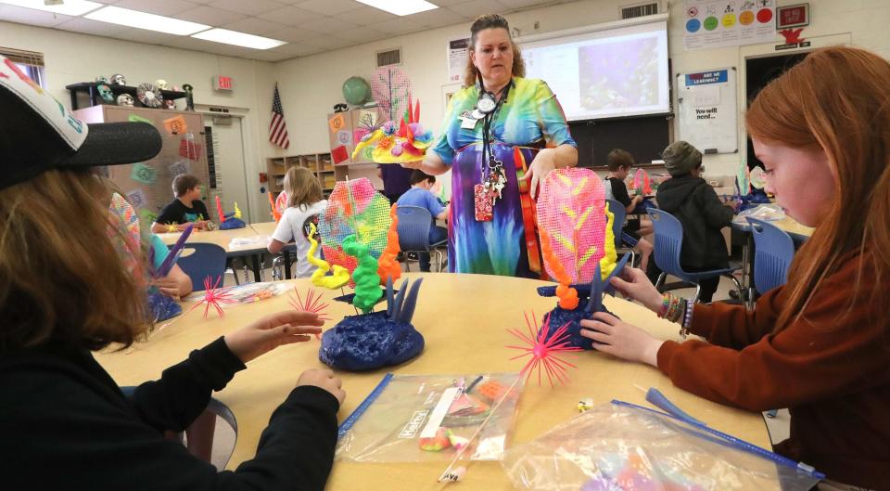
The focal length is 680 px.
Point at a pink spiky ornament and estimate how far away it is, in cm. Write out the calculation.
Pixel: (544, 349)
Edge pixels: (524, 313), (564, 383)
Apparent span = √((564 - 524)² + (383 - 313)²) = 81 px
True span ≈ 11.1 cm
Distance = focal length · true span / apparent span = 680 · 11.1 / 81 = 93.2 cm
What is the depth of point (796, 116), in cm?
81.4
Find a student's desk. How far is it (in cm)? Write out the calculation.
Pixel: (449, 347)
Edge pixels: (96, 356), (759, 417)
Apparent span = √((759 - 96)² + (417 - 356)²) = 666 px
True span ≈ 96.2 cm
Distance = focal length · true span / apparent span = 680 · 96.2 / 666 = 98.2 cm
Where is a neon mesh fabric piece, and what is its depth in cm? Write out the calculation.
Pixel: (574, 220)
Edge pixels: (568, 169), (580, 282)
Apparent span = √((580 - 568)² + (282 - 169)²) = 114 px
True span ≈ 16.5 cm
Distance = focal length · true span / apparent span = 680 · 16.5 / 114 = 98.4 cm
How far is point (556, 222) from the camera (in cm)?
99.6
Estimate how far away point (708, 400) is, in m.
0.816
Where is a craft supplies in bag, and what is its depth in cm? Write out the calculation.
Pixel: (646, 457)
Edge pixels: (507, 451), (821, 476)
Apparent span = √((821 - 507)² + (476 - 451)²) = 315 px
True span ≈ 32.3 cm
Distance = focal length · true span / apparent span = 680 · 32.3 / 315 = 69.7 cm
